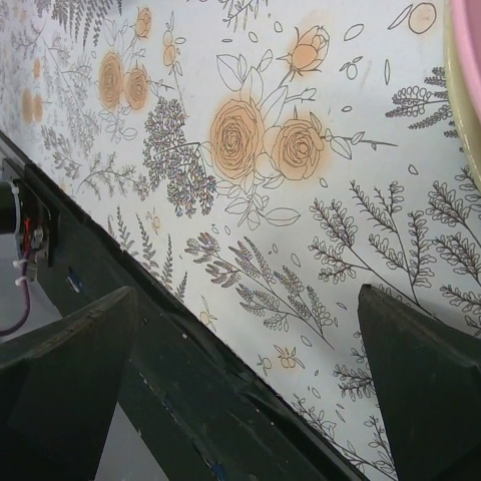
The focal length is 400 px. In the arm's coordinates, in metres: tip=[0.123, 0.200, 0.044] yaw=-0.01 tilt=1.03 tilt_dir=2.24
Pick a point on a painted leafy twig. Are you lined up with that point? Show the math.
Painted leafy twig: at (275, 296)
Where the gripper would land, going straight down: (307, 281)
Error right in the picture ≈ -0.019 m
Error up in the picture ≈ -0.010 m
Picture right, in the arm's axes = (cos(yaw), sin(yaw)) = (cos(-0.01), sin(-0.01)) = (1.000, -0.010)
Picture up, in the arm's axes = (-sin(yaw), cos(yaw)) = (0.010, 1.000)
Move = error right × picture right + error up × picture up = -0.019 × (1.000, -0.010) + (-0.010) × (0.010, 1.000) = (-0.019, -0.010) m
Goal = tip + move = (0.123, 0.200) + (-0.019, -0.010) = (0.104, 0.190) m
Length of the move = √((-0.019)² + (-0.010)²) = 0.021 m
Lined up (within 0.02 m)? 0.021 ≥ 0.02, so no
